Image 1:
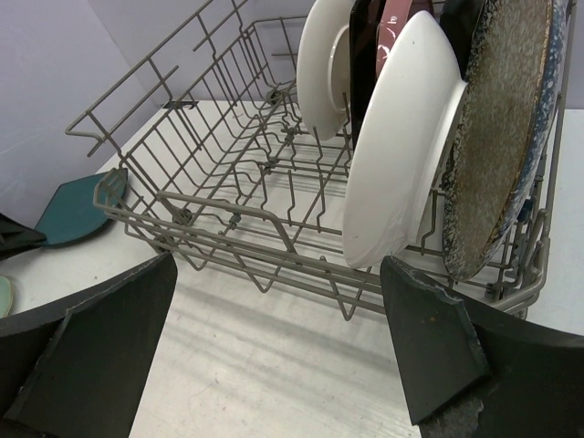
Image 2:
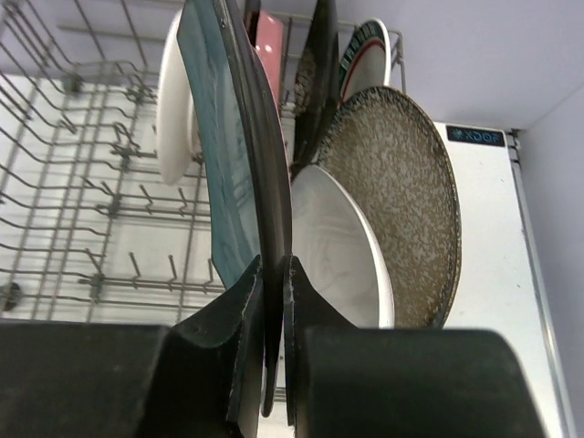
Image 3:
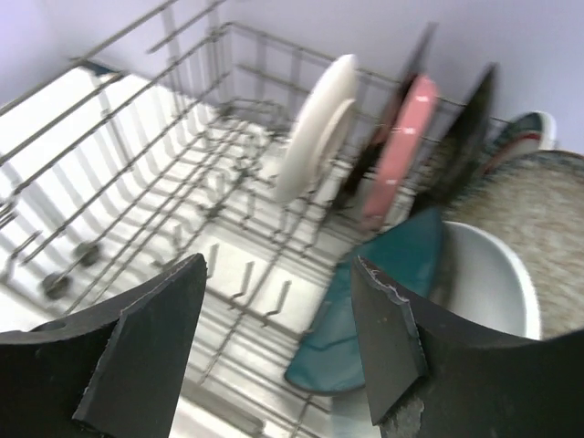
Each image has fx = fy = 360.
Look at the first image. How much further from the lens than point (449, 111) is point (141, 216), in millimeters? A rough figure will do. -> The gap is 191 mm.
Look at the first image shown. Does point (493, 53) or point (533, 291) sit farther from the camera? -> Point (493, 53) lies farther out.
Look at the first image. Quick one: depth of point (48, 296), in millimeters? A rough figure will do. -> Estimated at 589 mm.
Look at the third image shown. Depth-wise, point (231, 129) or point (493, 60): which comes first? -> Going with point (493, 60).
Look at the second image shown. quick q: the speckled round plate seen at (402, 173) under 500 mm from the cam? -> yes
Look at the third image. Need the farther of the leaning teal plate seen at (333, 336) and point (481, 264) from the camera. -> The more distant is the leaning teal plate seen at (333, 336).
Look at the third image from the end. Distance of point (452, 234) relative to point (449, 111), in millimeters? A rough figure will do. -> I'd say 219 mm.
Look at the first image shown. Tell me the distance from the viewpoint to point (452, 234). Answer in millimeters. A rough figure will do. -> 394 mm, roughly.
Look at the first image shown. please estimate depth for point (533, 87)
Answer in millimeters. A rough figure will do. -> Depth: 232 mm.
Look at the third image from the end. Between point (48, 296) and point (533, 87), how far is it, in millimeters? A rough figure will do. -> The distance is about 700 mm.
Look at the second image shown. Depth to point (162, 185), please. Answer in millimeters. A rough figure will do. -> Depth: 526 mm.
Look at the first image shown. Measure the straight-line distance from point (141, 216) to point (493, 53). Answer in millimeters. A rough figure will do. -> I'd say 405 mm.
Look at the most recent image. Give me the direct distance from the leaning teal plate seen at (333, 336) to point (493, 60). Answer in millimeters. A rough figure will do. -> Around 373 mm.
